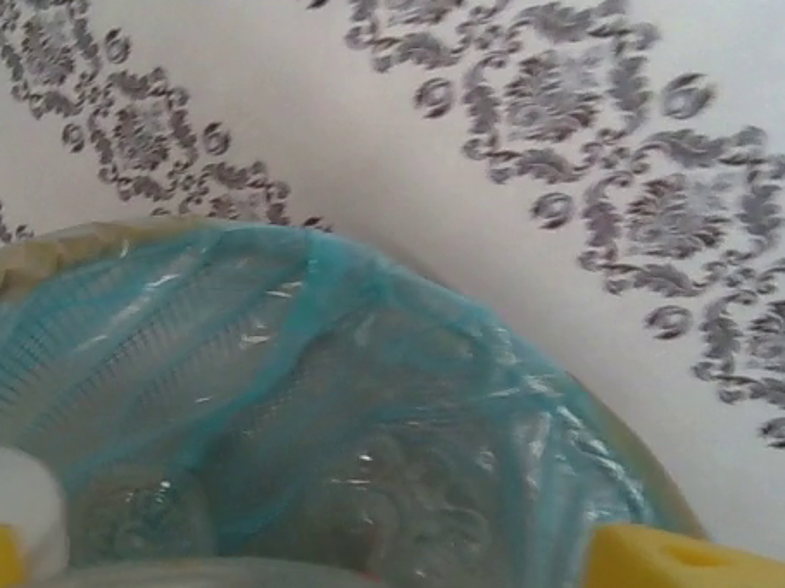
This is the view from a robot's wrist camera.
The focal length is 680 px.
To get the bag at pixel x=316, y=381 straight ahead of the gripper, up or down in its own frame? Down.
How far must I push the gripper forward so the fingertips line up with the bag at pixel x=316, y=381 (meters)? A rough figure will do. ~0.11 meters.
